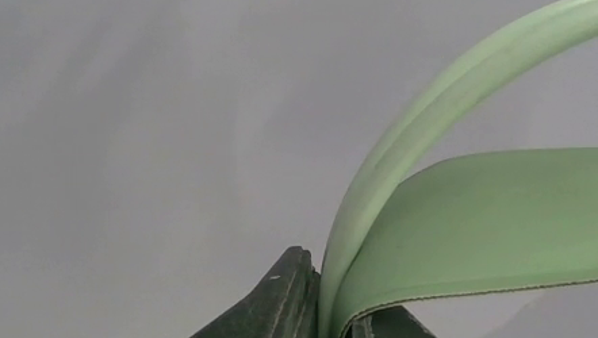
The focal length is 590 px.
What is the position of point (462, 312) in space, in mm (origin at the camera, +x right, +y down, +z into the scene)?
(191, 169, 664)

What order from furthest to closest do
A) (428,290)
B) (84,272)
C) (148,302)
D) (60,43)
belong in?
(148,302)
(84,272)
(60,43)
(428,290)

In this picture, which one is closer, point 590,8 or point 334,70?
point 590,8

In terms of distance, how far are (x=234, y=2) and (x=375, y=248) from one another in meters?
0.287

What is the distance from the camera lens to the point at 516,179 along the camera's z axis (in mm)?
115

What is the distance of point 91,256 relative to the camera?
1.314ft

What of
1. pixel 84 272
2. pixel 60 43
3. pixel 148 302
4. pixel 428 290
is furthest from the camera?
pixel 148 302

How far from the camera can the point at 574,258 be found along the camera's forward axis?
3.89 inches

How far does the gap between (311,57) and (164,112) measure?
0.100m

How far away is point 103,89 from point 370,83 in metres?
0.167

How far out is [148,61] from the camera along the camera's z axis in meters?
0.374

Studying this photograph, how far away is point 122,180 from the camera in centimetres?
38.9

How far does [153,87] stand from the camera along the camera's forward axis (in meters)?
0.378

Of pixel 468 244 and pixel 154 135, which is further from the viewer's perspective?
pixel 154 135

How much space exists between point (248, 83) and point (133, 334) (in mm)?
222

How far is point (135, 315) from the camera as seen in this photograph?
44.1 centimetres

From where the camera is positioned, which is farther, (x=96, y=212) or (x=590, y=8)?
(x=96, y=212)

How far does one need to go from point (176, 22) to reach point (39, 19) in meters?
0.080

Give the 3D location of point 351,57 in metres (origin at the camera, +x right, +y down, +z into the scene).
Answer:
(0.034, -0.071, 0.376)

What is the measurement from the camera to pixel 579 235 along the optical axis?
10.2 centimetres

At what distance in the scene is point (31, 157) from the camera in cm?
38.7

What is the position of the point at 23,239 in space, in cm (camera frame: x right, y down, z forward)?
(-17.8, 4.7, 39.7)
